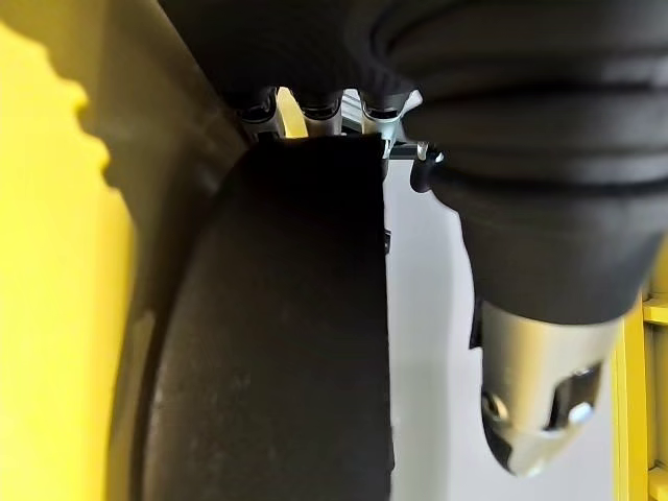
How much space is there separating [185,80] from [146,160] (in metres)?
0.029

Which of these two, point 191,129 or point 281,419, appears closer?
point 281,419

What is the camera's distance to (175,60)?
8.3cm

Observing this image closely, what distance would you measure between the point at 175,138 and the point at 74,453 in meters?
0.072

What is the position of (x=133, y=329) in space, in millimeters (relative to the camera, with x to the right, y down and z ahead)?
(-45, 13, 71)

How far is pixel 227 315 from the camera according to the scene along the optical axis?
0.074 metres

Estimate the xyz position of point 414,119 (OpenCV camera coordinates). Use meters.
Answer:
(0.014, -0.029, 0.062)

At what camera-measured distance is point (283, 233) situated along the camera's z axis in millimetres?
83

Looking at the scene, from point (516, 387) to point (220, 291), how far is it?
0.229 feet

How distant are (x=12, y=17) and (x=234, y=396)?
0.231 ft

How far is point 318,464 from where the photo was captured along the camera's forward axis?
60mm

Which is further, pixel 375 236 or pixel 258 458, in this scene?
pixel 375 236

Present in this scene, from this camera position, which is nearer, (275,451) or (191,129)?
(275,451)

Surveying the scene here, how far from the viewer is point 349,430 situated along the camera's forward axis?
0.062 metres

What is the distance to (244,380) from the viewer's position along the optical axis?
0.067 metres

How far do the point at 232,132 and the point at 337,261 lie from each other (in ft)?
0.223

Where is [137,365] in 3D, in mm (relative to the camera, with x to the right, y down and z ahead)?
(-45, 21, 72)

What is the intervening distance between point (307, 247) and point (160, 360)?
41 mm

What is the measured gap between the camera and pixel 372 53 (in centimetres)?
6.4

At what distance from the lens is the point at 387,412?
0.207 feet

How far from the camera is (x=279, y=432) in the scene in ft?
0.206
